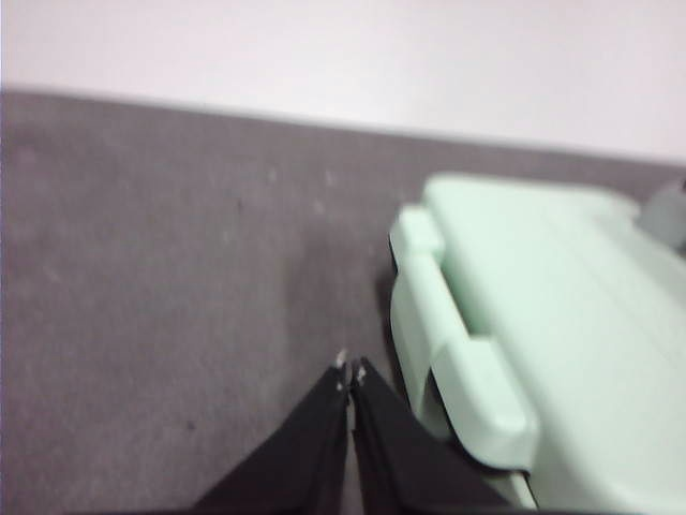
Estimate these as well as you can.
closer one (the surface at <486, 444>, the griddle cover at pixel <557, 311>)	the surface at <486, 444>
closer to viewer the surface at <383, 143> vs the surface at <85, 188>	the surface at <85, 188>
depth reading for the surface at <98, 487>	21.4cm
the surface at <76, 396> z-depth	25.2cm
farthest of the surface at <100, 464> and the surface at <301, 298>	the surface at <301, 298>
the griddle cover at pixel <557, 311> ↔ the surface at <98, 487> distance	22.1cm
